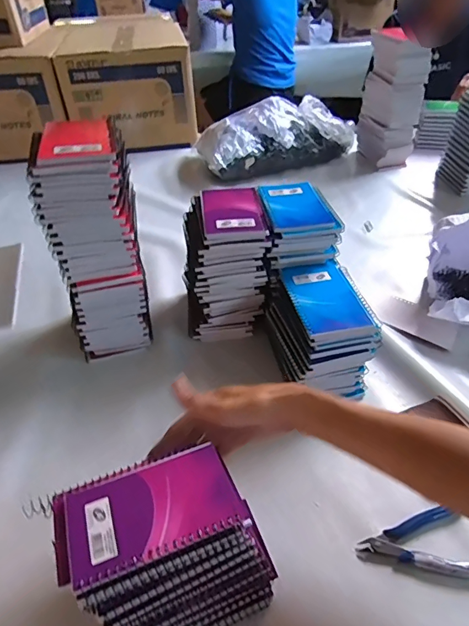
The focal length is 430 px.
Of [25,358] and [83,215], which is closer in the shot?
[83,215]

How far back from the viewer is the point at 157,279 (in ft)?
2.489

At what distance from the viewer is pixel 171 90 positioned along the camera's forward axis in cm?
117.9

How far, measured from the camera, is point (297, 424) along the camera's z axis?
1.324 ft

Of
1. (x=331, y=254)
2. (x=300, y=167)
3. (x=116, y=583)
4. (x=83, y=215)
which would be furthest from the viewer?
(x=300, y=167)

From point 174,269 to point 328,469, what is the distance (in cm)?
45.2

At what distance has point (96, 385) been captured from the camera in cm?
60.1

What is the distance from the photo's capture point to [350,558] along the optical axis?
0.406 m

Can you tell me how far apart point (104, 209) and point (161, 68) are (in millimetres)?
828

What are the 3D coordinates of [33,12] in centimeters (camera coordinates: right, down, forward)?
(-59.7, -89.2, 132.0)

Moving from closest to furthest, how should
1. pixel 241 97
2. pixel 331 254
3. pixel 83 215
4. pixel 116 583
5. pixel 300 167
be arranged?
pixel 116 583
pixel 83 215
pixel 331 254
pixel 300 167
pixel 241 97

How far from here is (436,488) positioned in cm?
34.5

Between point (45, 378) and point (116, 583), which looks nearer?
point (116, 583)

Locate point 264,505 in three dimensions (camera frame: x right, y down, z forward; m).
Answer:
(0.032, 0.202, 0.444)

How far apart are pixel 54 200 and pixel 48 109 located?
0.853m

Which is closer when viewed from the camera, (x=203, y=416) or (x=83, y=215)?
(x=203, y=416)

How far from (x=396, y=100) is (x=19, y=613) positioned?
1150mm

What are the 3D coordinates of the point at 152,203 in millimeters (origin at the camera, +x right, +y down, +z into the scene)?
(-194, -259, 1028)

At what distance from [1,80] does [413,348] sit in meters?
1.178

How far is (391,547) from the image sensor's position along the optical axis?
0.404 m

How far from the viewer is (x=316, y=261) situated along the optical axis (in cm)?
59.4

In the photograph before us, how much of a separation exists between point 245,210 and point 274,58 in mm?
1844

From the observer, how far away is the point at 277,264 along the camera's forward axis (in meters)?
0.600
